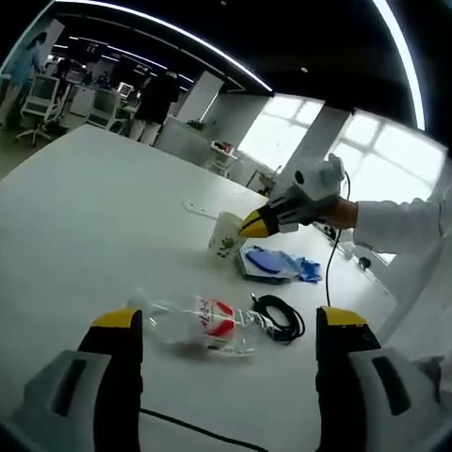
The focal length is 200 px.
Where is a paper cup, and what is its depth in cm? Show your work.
Location: (226, 242)
Endpoints: (220, 261), (236, 217)
Apparent size = √((236 − 220)² + (261 − 217)²) = 47 px
Physical size ≈ 8.7 cm
Depth = focal length × physical size ÷ apparent size = 200 × 8.7 ÷ 47 = 37.0 cm
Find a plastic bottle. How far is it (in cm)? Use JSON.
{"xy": [195, 320], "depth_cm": 17.9}
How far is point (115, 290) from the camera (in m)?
0.203
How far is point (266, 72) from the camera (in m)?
3.609
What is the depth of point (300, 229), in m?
1.150
